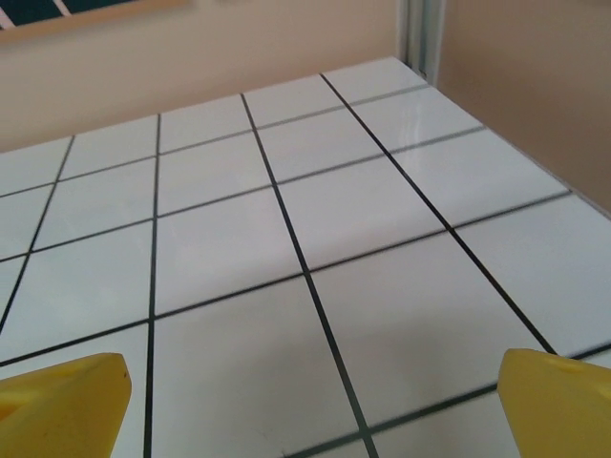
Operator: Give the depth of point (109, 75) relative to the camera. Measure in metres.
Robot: About 0.418 metres.
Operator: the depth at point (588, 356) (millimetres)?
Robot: About 179 millimetres.
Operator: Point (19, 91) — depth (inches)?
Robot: About 15.8 inches.
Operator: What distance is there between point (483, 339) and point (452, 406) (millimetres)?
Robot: About 40 millimetres.
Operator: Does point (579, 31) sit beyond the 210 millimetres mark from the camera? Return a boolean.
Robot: True
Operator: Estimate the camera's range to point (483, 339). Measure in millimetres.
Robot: About 193 millimetres.
